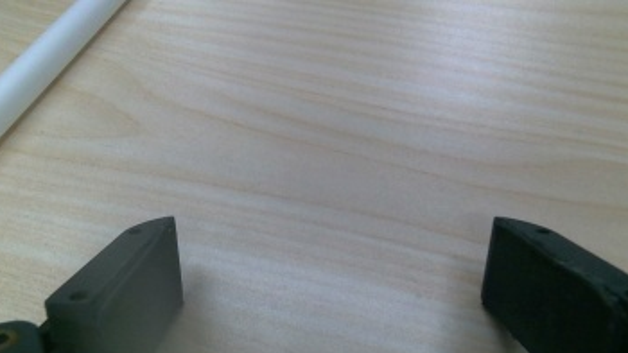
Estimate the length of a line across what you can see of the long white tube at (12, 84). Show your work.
True size: about 1.4 cm
Endpoints: (2, 74), (31, 103)
Apparent size = sqrt((31 - 2)^2 + (103 - 74)^2) = 41 px
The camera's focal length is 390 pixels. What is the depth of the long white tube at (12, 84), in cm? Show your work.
Depth = focal length * true size / apparent size = 390 * 1.4 / 41 = 13.3 cm
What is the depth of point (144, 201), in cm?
12.2
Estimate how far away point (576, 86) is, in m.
0.14
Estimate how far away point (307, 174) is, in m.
0.13
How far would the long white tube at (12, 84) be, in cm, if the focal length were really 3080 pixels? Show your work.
Depth = focal length * true size / apparent size = 3080 * 1.4 / 41 = 105.2 cm
